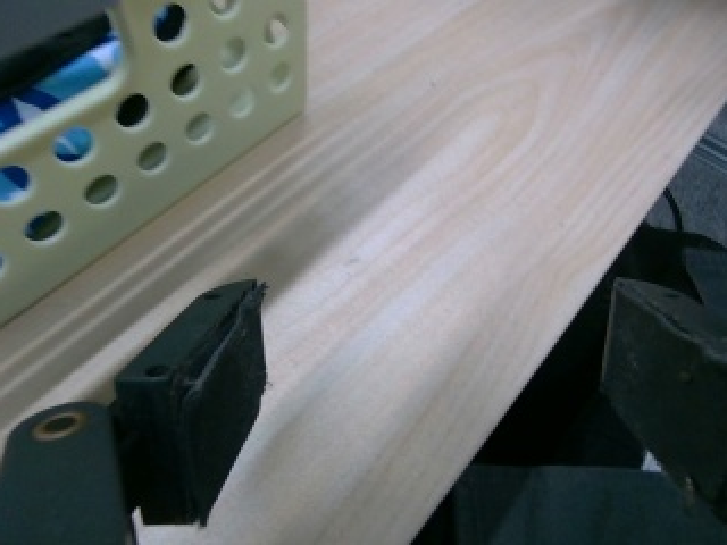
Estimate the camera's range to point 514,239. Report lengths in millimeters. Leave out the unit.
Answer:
152
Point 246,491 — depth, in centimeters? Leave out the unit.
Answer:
11.2
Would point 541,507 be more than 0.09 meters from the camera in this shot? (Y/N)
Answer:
Y.
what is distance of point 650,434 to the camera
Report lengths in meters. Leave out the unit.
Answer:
0.081
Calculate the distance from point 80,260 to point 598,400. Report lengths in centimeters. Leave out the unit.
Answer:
20.2
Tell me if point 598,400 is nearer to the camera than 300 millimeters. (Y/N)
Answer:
Y.
